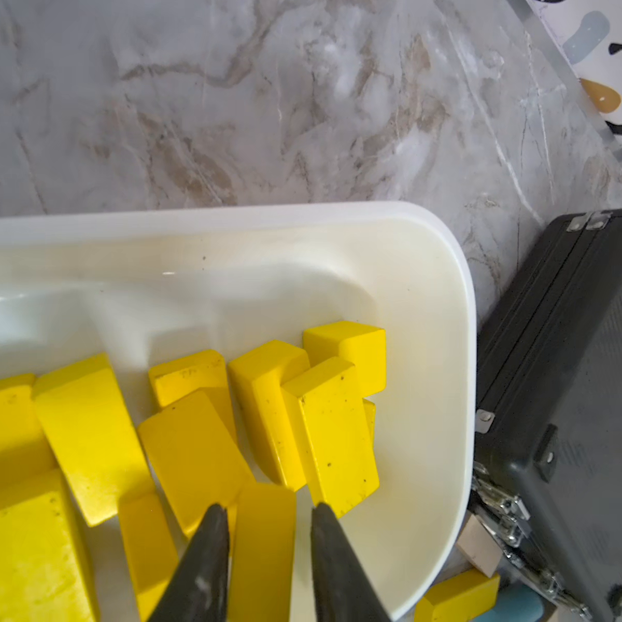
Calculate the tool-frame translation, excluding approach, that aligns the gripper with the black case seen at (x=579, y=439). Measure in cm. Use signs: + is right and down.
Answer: (19.1, 6.9)
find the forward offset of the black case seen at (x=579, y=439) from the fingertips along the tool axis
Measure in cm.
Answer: 10.1
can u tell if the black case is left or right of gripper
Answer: right
